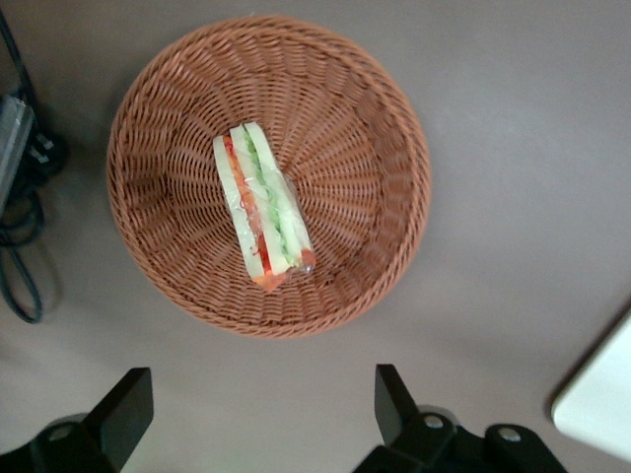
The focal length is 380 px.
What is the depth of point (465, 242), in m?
0.41
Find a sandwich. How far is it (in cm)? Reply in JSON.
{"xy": [261, 207], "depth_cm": 31.4}
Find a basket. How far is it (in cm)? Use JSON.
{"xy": [394, 148], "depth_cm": 34.7}
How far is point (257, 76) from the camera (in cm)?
35.3
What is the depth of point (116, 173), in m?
0.34
